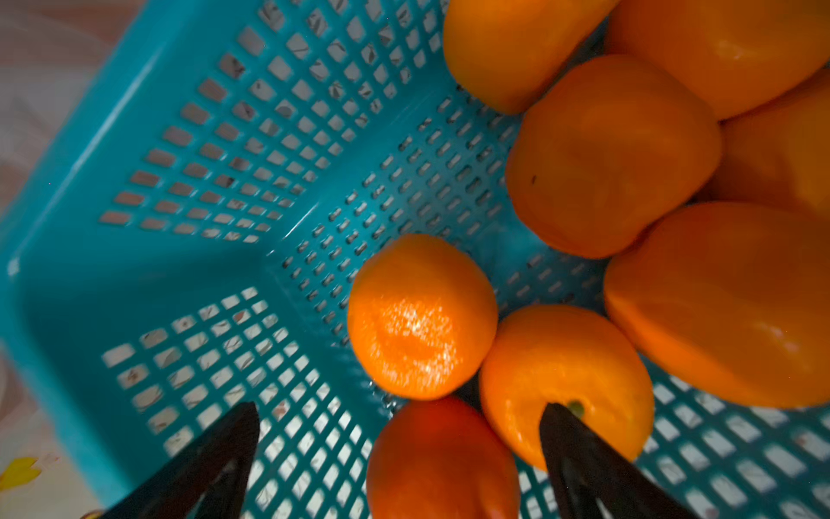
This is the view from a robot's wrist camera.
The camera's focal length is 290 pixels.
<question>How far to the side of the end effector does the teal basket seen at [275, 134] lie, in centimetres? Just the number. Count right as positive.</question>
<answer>-6.0</answer>
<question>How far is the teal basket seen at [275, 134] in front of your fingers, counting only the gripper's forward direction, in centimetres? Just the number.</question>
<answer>8.1</answer>
